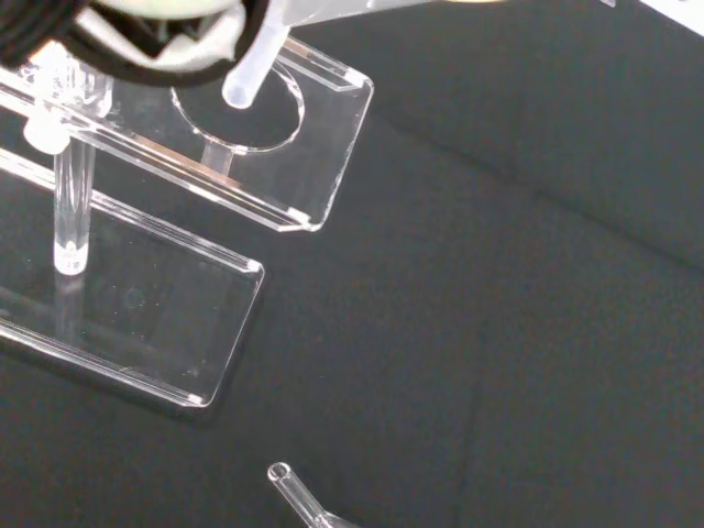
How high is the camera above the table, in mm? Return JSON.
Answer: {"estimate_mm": 369}
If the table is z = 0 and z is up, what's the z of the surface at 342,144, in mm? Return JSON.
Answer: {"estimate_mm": 187}
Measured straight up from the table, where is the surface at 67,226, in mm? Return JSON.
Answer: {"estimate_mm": 52}
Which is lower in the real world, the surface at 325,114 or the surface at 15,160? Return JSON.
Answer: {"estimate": "surface at 15,160"}
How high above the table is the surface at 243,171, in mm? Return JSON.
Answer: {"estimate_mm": 186}
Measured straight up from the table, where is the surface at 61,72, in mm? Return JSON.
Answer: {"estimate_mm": 186}
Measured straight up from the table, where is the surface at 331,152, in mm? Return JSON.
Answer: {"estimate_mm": 187}
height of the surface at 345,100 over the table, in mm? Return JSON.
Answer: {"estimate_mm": 187}
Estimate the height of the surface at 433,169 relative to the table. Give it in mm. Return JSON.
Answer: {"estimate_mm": 0}
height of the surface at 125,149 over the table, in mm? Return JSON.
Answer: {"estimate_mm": 179}
